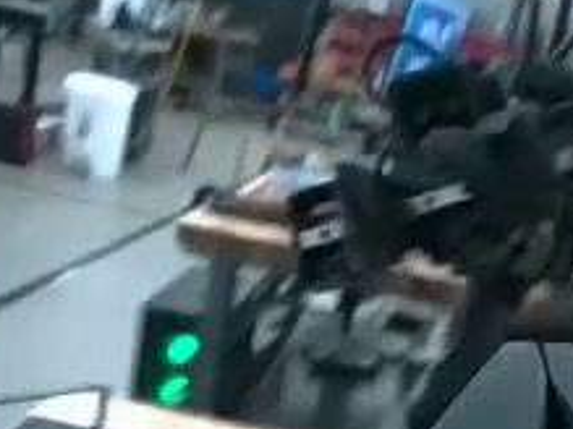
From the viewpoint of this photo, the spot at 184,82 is 5057 mm away.
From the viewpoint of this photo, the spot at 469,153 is 432 mm away.
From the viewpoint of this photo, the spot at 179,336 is 2309 mm away.
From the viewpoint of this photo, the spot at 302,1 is 4812 mm away.
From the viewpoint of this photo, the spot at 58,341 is 3240 mm away.
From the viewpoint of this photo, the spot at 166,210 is 5009 mm away.
